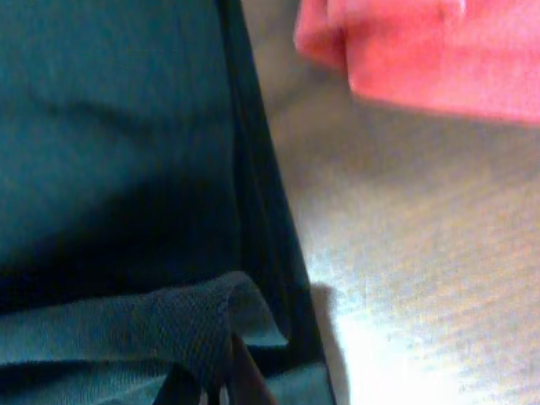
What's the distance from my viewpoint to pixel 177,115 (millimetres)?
166 mm
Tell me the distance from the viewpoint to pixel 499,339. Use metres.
0.162 m
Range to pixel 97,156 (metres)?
0.169 m
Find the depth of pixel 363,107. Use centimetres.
15.9 cm
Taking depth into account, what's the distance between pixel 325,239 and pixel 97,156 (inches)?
3.6 in
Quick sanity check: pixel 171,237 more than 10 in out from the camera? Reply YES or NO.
NO
